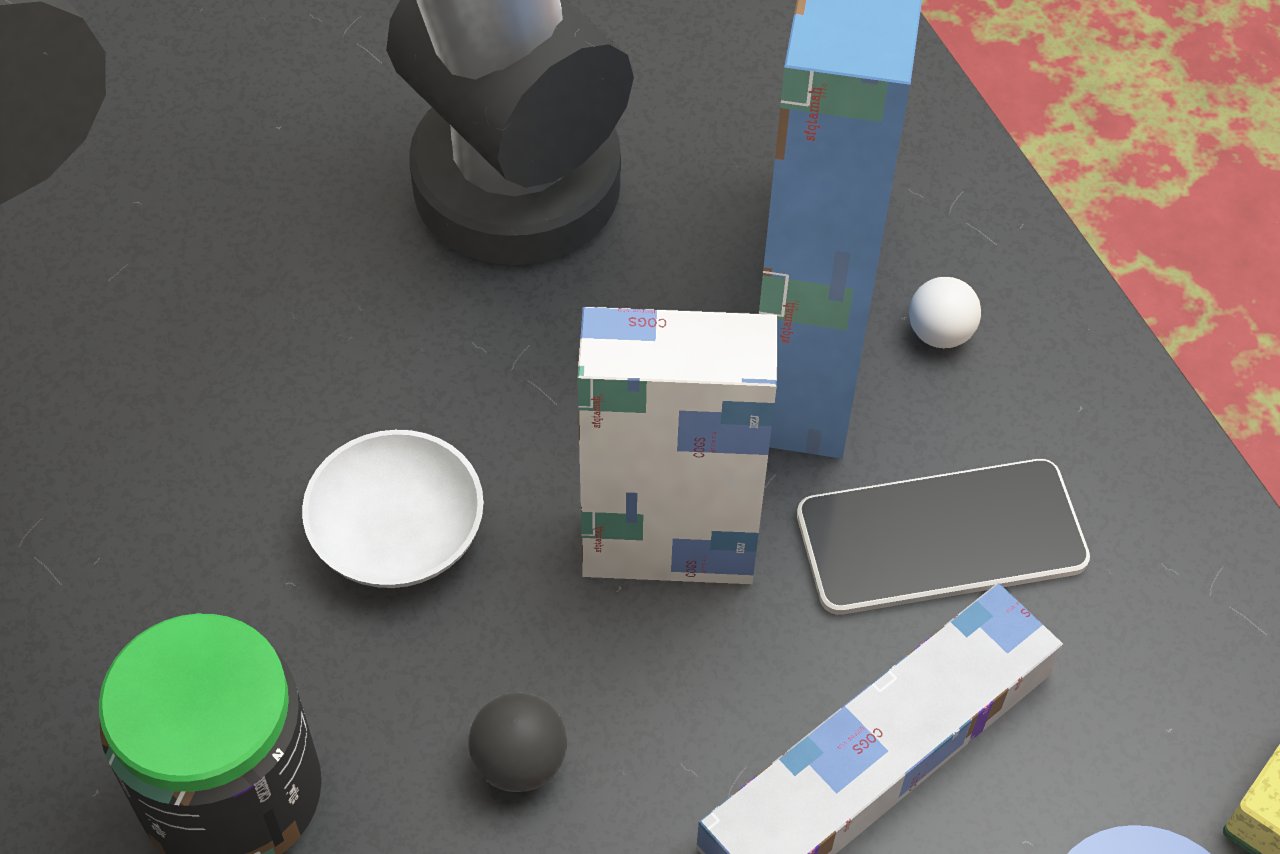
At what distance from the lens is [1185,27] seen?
2.443 meters

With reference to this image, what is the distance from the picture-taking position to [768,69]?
4.068 ft

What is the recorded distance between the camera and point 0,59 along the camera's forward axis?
71.5cm

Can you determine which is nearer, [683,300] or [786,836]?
[786,836]

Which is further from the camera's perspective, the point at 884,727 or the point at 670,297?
the point at 670,297

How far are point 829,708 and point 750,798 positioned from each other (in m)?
0.085

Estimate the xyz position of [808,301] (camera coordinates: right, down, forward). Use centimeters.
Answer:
(8.2, -6.1, 97.2)

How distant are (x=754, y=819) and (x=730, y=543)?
5.71 inches

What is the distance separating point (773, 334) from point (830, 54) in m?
0.131

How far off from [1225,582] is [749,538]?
25.7 cm

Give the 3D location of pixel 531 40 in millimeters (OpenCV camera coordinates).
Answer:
(-56, -201, 1035)

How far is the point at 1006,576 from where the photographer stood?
103.5cm

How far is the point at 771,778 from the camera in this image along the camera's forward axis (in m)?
0.943

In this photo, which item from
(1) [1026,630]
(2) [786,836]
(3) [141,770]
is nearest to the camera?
(3) [141,770]

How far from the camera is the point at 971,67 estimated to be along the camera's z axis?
7.883 ft

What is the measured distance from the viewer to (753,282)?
1149 mm

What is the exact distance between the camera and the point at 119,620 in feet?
3.362
